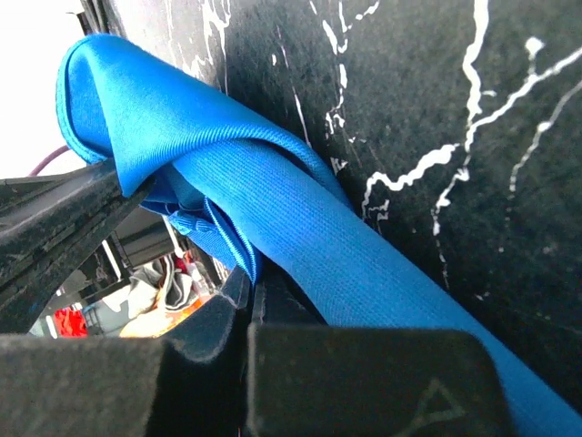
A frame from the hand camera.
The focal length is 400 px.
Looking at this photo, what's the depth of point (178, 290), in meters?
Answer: 0.67 meters
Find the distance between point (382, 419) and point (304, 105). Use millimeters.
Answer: 71 millimeters
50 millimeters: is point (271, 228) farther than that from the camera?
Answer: yes
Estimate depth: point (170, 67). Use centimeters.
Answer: 10 centimeters
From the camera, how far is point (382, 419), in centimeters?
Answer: 3 centimeters
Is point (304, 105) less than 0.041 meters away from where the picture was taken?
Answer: no
